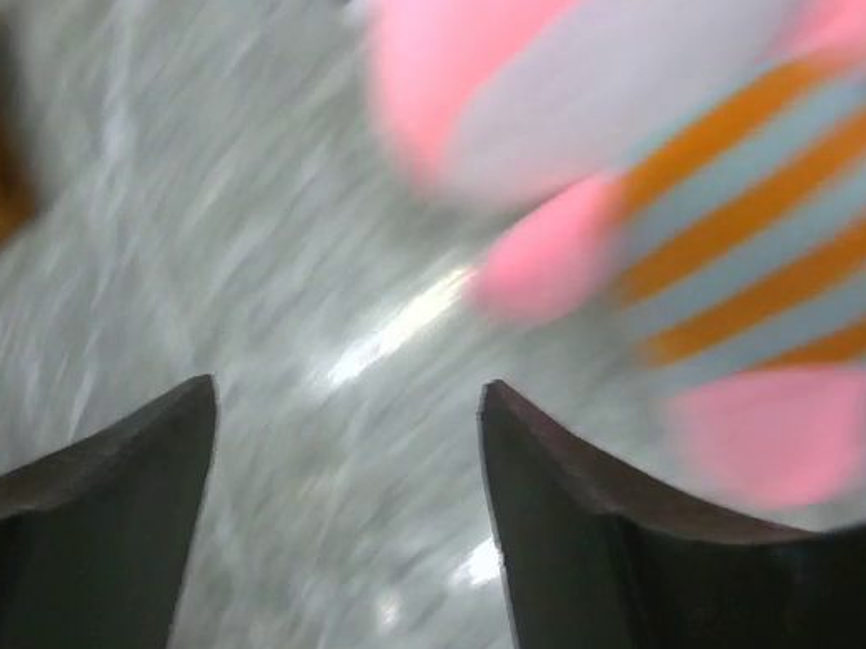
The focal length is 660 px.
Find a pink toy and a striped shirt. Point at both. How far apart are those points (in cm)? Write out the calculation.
Pink toy: at (548, 50), depth ≈ 14.3 cm
Striped shirt: at (751, 218), depth ≈ 14.3 cm
Gap across the image ≈ 5.8 cm
Depth gap = 14.3 - 14.3 = 0.0 cm
Total distance = sqrt(gap across the image^2 + depth gap^2) = sqrt(5.8^2 + 0.0^2) = 5.8 cm
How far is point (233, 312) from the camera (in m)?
0.286
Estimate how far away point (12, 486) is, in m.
0.085
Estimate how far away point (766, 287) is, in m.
0.146
